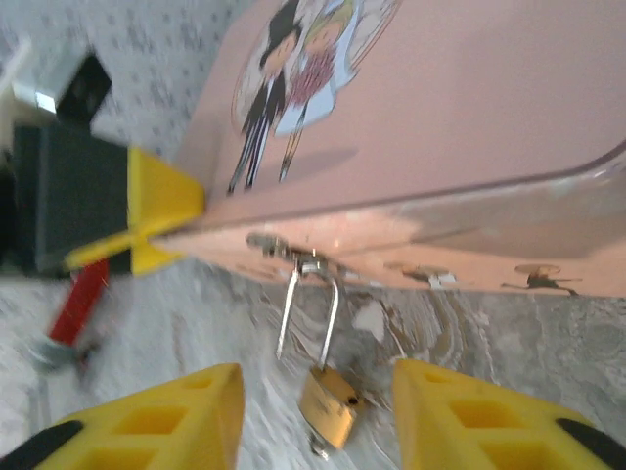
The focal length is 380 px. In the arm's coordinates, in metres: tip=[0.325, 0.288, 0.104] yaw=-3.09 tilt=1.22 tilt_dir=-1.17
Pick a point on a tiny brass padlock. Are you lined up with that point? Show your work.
Tiny brass padlock: at (333, 406)
Going straight down, the gripper lands at: (320, 380)
Gap right in the picture ≈ -0.053 m (measured in the arm's xy plane; from this camera angle, the point appears right of the landing spot)
Gap up in the picture ≈ 0.011 m (measured in the arm's xy plane; from this camera angle, the point appears below the landing spot)
Picture right, in the arm's axes = (cos(yaw), sin(yaw)) = (cos(-3.09), sin(-3.09)) = (-0.999, -0.052)
Picture up, in the arm's axes = (-sin(yaw), cos(yaw)) = (0.052, -0.999)
Move = gap right * picture right + gap up * picture up = -0.053 * (-0.999, -0.052) + 0.011 * (0.052, -0.999) = (0.054, -0.008) m
Target = tip + move = (0.325, 0.288) + (0.054, -0.008) = (0.379, 0.280) m
Distance to move = sqrt(0.054^2 + (-0.008)^2) = 0.055 m
Lined up (within 0.02 m)? 0.055 >= 0.02, so no
